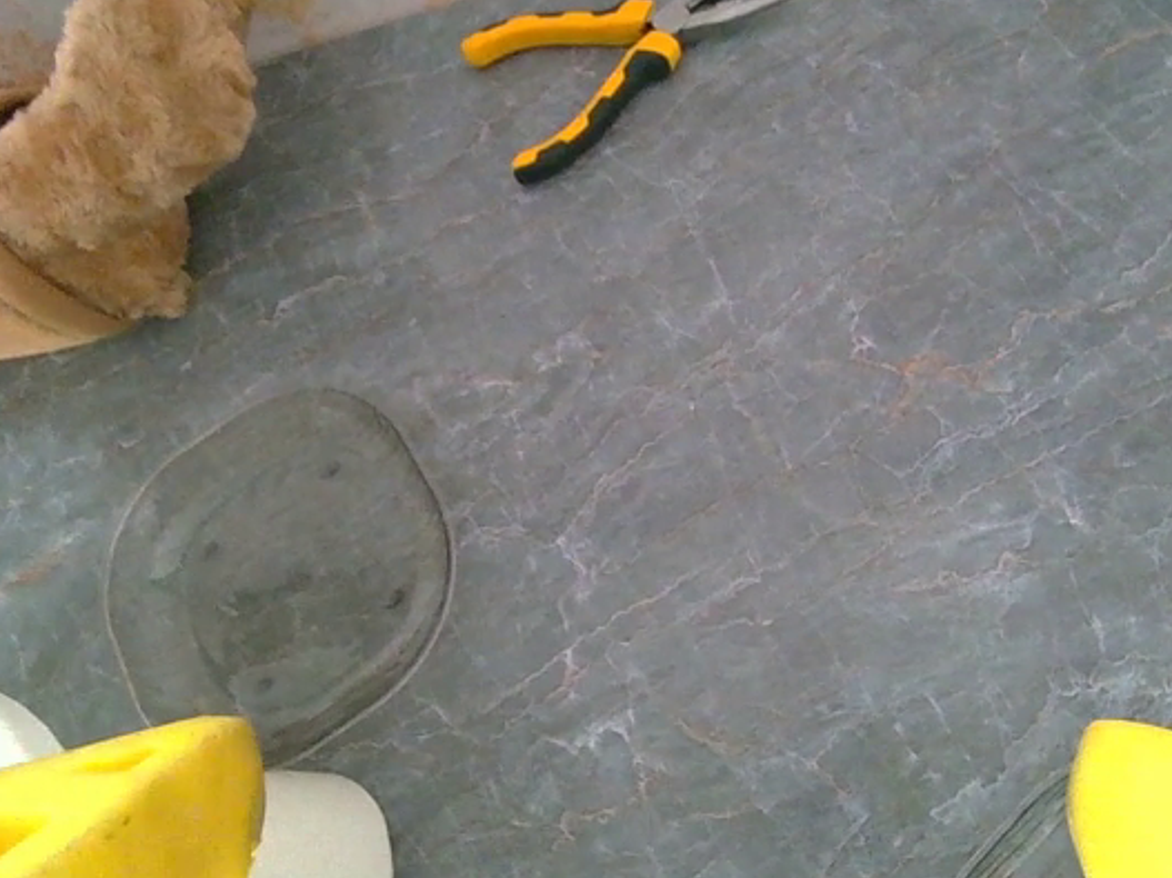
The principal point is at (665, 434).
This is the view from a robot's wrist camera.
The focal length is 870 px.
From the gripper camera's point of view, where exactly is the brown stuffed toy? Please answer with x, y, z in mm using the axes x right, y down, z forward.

-226, -98, 327

